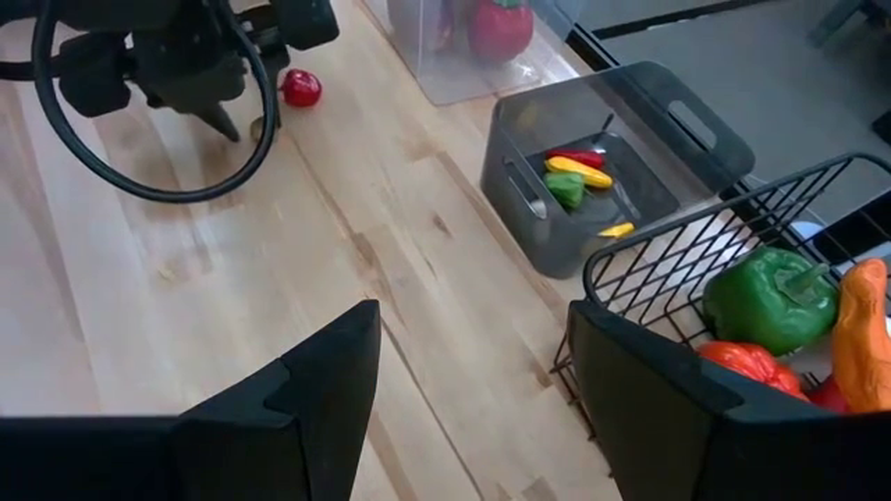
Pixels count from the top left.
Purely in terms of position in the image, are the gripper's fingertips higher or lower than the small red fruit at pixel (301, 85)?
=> lower
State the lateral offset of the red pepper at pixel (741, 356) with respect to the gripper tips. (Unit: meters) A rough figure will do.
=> right by 0.19 m
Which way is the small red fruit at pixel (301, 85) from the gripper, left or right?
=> left
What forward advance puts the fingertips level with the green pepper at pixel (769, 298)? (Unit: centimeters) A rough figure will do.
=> 18 cm
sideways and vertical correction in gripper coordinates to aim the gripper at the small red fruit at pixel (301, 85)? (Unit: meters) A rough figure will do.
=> left by 0.14 m / up by 0.05 m
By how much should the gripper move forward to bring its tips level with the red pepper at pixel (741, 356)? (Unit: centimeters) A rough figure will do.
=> 16 cm
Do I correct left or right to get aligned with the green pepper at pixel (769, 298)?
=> right
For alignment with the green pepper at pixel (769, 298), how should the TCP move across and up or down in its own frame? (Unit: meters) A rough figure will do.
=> right by 0.21 m / down by 0.09 m
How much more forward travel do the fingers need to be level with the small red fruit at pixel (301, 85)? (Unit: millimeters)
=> 337 mm
